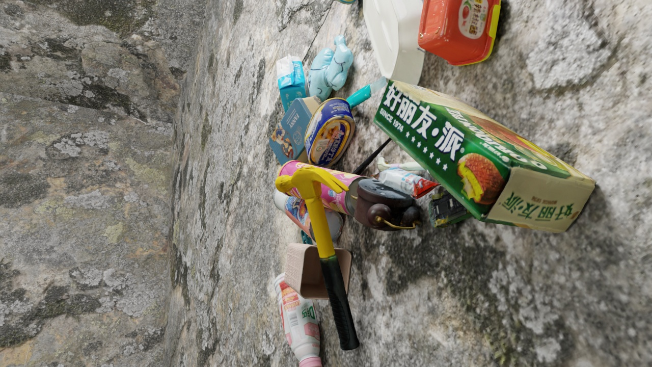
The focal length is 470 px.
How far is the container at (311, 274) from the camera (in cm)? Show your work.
Edges: (284, 271), (350, 271)
True span parallel to the image plane ≈ 12.1 cm
Span in the image = 350 − 284 = 66 px
Depth = focal length × true span / span in the image = 470 × 12.1 / 66 = 86.2 cm
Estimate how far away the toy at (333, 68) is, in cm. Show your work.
Edges: (343, 35), (319, 99)
True span parallel to the image plane ≈ 13.9 cm
Span in the image = √((343 − 319)² + (99 − 35)²) = 68 px
Depth = focal length × true span / span in the image = 470 × 13.9 / 68 = 96.1 cm
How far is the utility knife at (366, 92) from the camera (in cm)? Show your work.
Edges: (348, 103), (387, 79)
True span parallel to the image plane ≈ 7.8 cm
Span in the image = √((387 − 348)² + (103 − 79)²) = 46 px
Depth = focal length × true span / span in the image = 470 × 7.8 / 46 = 79.7 cm
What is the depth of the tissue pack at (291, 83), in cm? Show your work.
Edges: (278, 60), (287, 110)
True span parallel to the image plane ≈ 11.5 cm
Span in the image = √((287 − 278)² + (110 − 60)²) = 51 px
Depth = focal length × true span / span in the image = 470 × 11.5 / 51 = 106.0 cm
